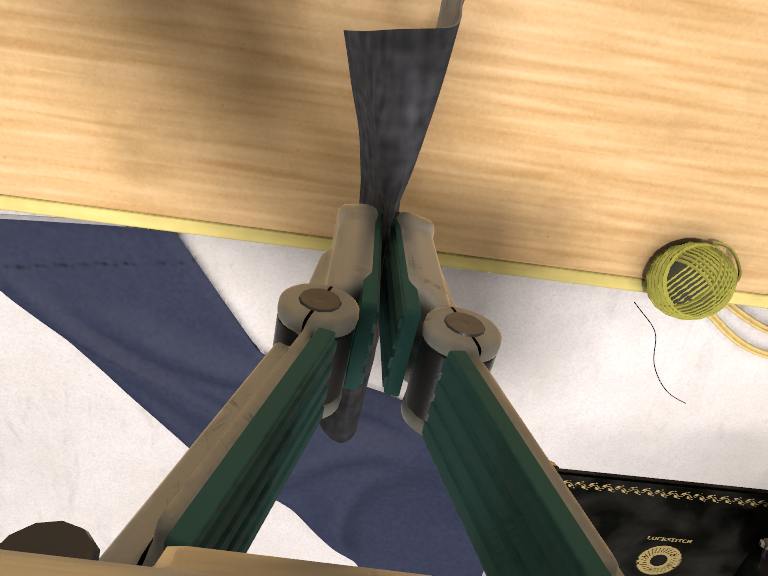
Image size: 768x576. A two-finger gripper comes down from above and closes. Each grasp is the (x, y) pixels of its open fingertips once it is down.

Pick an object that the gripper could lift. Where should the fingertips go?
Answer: [[634, 311], [742, 226]]

